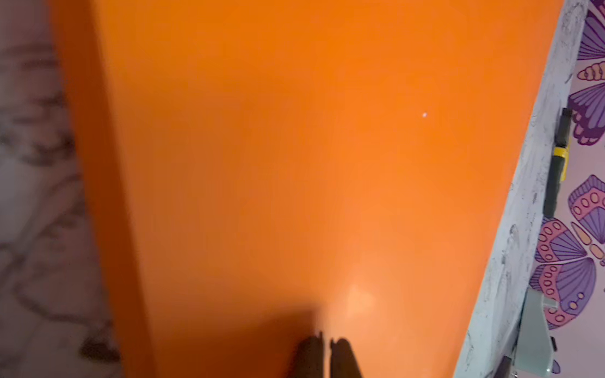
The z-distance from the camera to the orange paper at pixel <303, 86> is 7cm.
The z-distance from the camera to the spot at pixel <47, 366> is 5cm.
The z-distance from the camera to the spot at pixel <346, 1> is 7cm.
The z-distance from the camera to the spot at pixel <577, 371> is 63cm.
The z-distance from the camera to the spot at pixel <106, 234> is 5cm.
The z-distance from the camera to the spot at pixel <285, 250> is 8cm.
